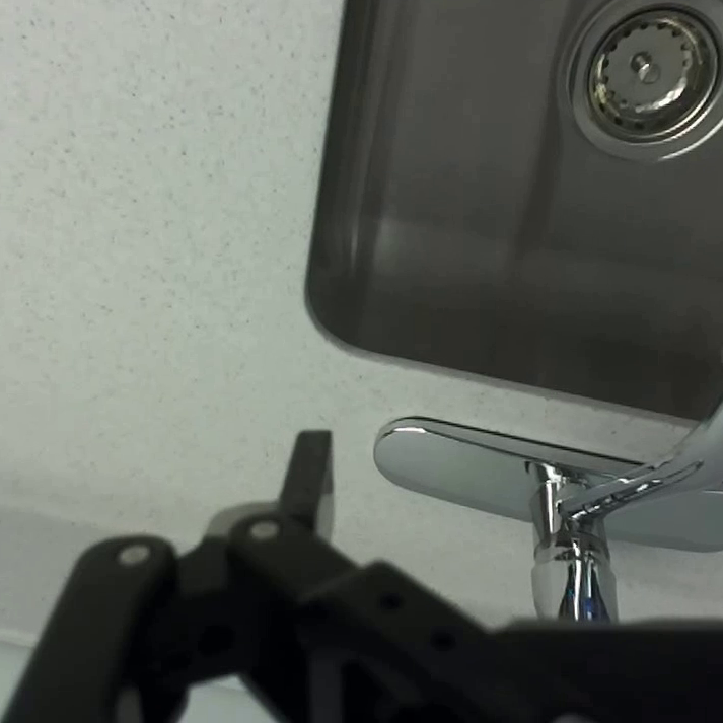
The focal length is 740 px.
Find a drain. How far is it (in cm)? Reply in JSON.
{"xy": [654, 67], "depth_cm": 50.2}
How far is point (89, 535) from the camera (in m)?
0.56
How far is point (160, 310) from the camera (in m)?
0.45
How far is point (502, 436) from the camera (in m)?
0.47
